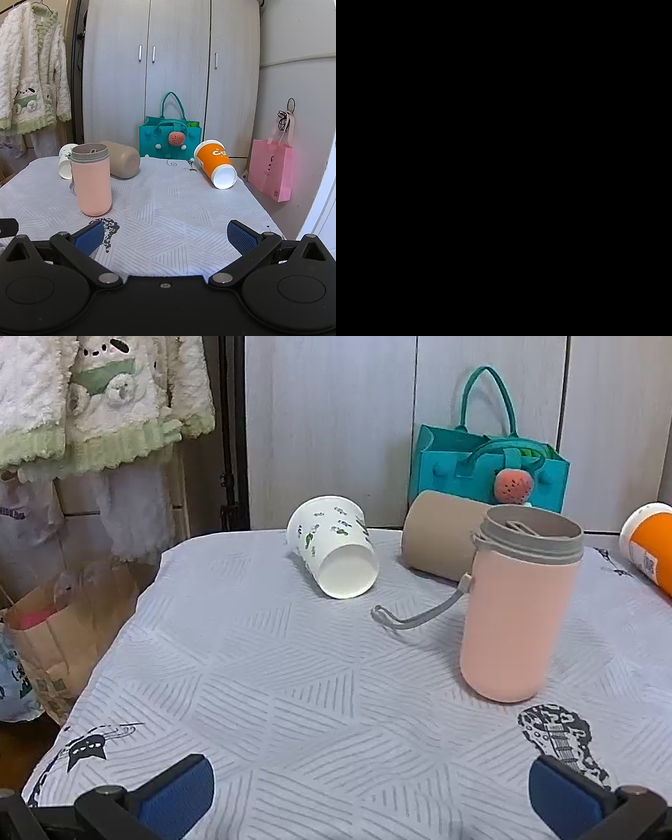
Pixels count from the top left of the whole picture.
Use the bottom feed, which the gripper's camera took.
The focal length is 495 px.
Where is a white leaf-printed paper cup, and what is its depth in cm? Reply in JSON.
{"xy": [332, 544], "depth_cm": 39.2}
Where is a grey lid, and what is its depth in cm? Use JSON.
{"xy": [535, 546], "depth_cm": 24.8}
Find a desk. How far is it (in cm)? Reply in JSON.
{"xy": [293, 712], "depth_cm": 29.2}
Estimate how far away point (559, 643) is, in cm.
37.3
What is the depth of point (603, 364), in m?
0.935
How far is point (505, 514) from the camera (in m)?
0.290
